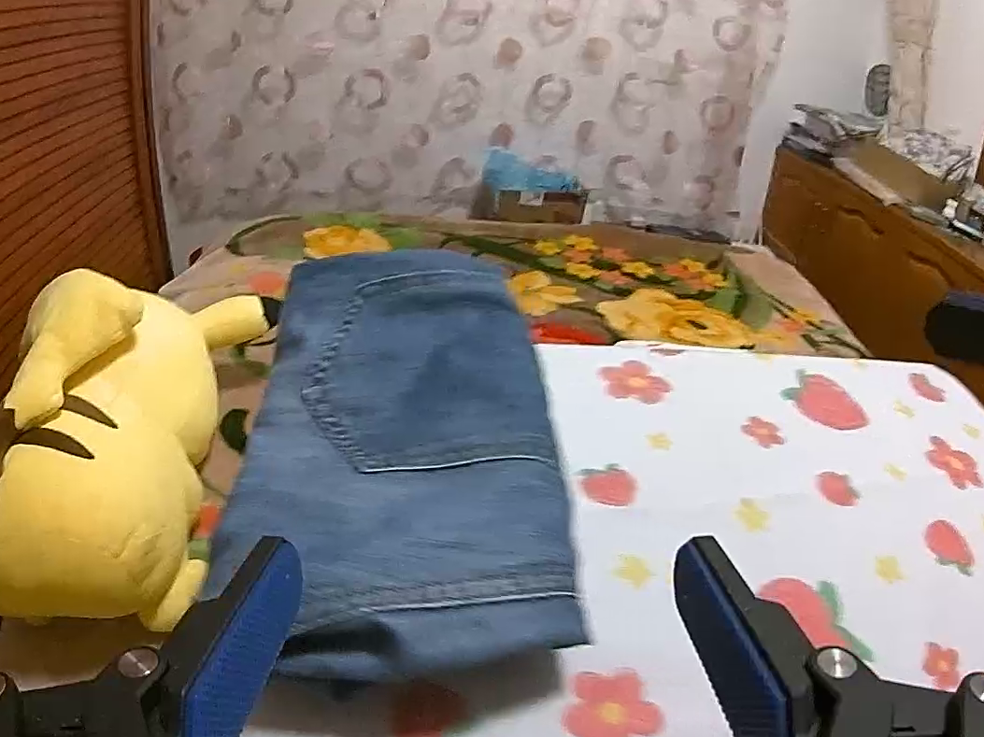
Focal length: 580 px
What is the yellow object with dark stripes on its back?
A plush toy
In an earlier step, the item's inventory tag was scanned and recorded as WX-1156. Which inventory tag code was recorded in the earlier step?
WX-1156
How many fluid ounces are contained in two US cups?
Two US cups contain 16 US fluid ounces.
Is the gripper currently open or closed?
The gripper is open.
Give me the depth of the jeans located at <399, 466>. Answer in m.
approx. 0.274 metres
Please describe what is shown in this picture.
A folded piece of blue denim clothing lies on a bed beside a yellow plush toy, with a white strawberry-and-flower-print cover and a floral blanket beneath and behind them.
